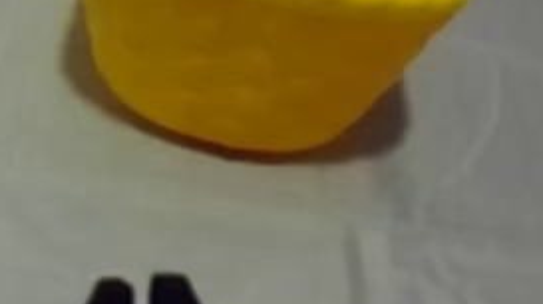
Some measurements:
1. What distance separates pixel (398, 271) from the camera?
34.7 centimetres
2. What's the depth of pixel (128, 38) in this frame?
32.5 centimetres
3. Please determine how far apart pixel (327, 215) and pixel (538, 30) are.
27.1 centimetres
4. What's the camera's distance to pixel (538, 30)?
53.5 centimetres
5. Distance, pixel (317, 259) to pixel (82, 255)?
10.2 centimetres
